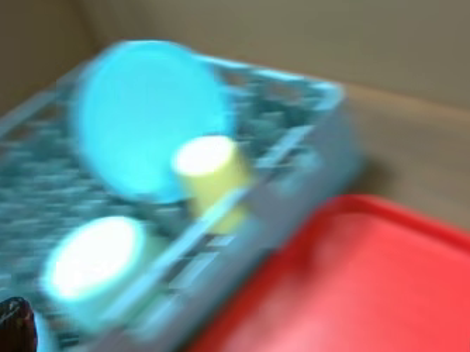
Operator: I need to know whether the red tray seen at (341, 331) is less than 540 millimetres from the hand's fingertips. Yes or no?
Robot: Yes.
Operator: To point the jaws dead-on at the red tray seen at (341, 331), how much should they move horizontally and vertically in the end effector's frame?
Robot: 73 millimetres right; 232 millimetres down.
